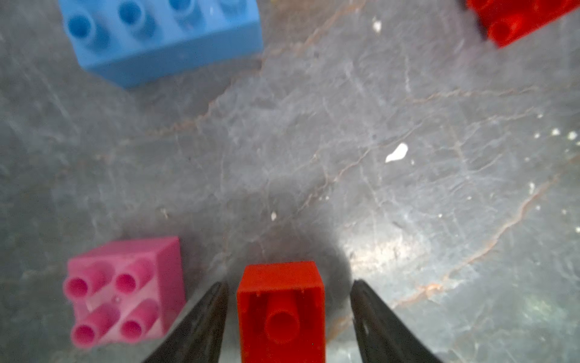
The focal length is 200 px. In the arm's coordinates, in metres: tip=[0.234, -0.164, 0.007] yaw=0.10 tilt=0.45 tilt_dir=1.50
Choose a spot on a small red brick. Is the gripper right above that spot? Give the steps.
Small red brick: pixel (281, 310)
Where the gripper would land: (288, 297)
Error right in the picture ≈ -0.004 m
Error up in the picture ≈ 0.007 m, after correcting for the viewing angle (in raw pixels, the point is below the landing spot)
Picture right, in the arm's axes = (cos(yaw), sin(yaw)) = (cos(0.10), sin(0.10)) = (0.995, 0.100)
Picture up, in the arm's axes = (-sin(yaw), cos(yaw)) = (-0.100, 0.995)
Move = error right * picture right + error up * picture up = -0.004 * (0.995, 0.100) + 0.007 * (-0.100, 0.995) = (-0.005, 0.007) m
New position = tip + move = (0.234, -0.164) + (-0.005, 0.007) = (0.229, -0.157) m
Length of the move = sqrt((-0.005)^2 + 0.007^2) = 0.009 m
Lined up (within 0.02 m)? 0.009 < 0.02, so yes
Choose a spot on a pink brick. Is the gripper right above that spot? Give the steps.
Pink brick: pixel (125, 292)
Where the gripper would land: (288, 297)
Error right in the picture ≈ -0.059 m
Error up in the picture ≈ 0.016 m
Picture right, in the arm's axes = (cos(yaw), sin(yaw)) = (cos(0.10), sin(0.10)) = (0.995, 0.100)
Picture up, in the arm's axes = (-sin(yaw), cos(yaw)) = (-0.100, 0.995)
Move = error right * picture right + error up * picture up = -0.059 * (0.995, 0.100) + 0.016 * (-0.100, 0.995) = (-0.060, 0.010) m
New position = tip + move = (0.234, -0.164) + (-0.060, 0.010) = (0.174, -0.154) m
Length of the move = sqrt((-0.060)^2 + 0.010^2) = 0.061 m
Lined up (within 0.02 m)? 0.061 >= 0.02, so no
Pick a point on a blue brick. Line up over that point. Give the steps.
Blue brick: pixel (163, 40)
Where the gripper would land: (288, 297)
Error right in the picture ≈ -0.043 m
Error up in the picture ≈ 0.098 m
Picture right, in the arm's axes = (cos(yaw), sin(yaw)) = (cos(0.10), sin(0.10)) = (0.995, 0.100)
Picture up, in the arm's axes = (-sin(yaw), cos(yaw)) = (-0.100, 0.995)
Move = error right * picture right + error up * picture up = -0.043 * (0.995, 0.100) + 0.098 * (-0.100, 0.995) = (-0.053, 0.093) m
New position = tip + move = (0.234, -0.164) + (-0.053, 0.093) = (0.181, -0.071) m
Length of the move = sqrt((-0.053)^2 + 0.093^2) = 0.107 m
Already lined up (within 0.02 m)? 0.107 >= 0.02, so no
